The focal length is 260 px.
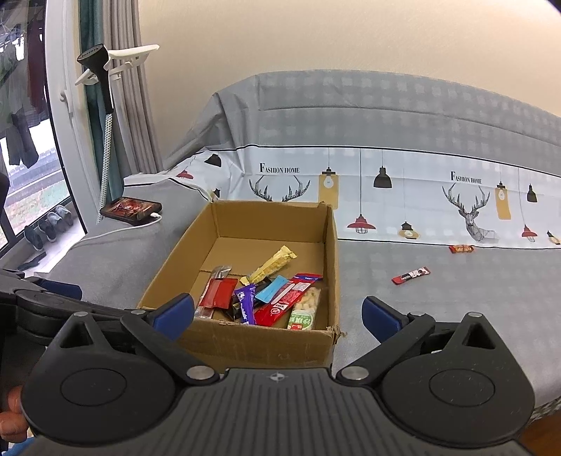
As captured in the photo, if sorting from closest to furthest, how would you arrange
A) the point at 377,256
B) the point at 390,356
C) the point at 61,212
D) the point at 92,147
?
the point at 390,356
the point at 377,256
the point at 92,147
the point at 61,212

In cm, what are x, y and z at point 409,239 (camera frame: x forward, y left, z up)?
(64.7, -35.2, -1.0)

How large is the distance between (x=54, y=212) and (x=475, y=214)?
124.34 inches

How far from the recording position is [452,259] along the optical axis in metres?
0.559

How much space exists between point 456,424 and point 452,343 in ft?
0.114

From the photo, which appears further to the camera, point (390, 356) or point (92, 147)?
point (92, 147)

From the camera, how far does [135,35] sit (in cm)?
77.4

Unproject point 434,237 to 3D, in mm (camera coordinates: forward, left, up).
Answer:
(641, -437, -4)

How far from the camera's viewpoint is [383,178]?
736mm

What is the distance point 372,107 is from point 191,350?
0.789 m

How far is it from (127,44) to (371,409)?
1.278 meters

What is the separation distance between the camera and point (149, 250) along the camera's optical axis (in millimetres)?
451

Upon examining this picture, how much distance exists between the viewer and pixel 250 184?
31.10 inches

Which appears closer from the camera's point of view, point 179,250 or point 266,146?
point 179,250

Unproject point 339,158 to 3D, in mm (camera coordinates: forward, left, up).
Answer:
(761, -187, 236)

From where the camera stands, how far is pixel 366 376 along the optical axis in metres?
0.055

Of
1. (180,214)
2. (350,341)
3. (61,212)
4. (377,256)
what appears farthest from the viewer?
(61,212)

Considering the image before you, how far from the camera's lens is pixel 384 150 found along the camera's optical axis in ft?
2.376

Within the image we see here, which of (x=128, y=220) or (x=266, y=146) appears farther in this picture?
(x=266, y=146)

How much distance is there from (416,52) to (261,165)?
0.710 meters

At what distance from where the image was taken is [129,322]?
7.8cm

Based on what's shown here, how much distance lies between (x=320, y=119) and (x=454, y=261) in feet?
1.849

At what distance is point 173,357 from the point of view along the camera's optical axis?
0.062 m
